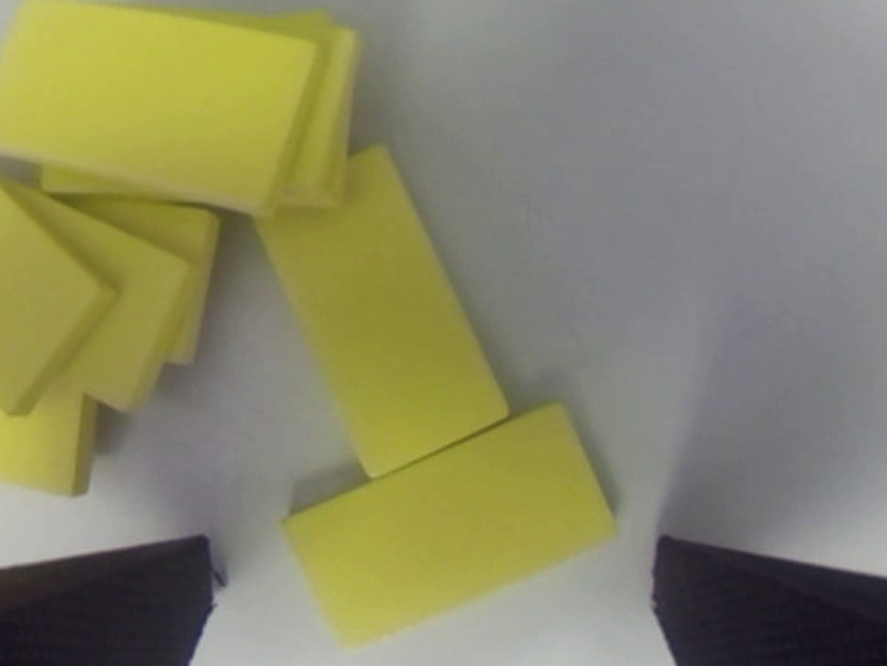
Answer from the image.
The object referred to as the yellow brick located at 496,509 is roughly 4.1 cm long.
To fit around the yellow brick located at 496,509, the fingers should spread 2.0 cm.
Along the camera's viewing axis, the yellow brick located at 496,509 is 11.2 cm out.
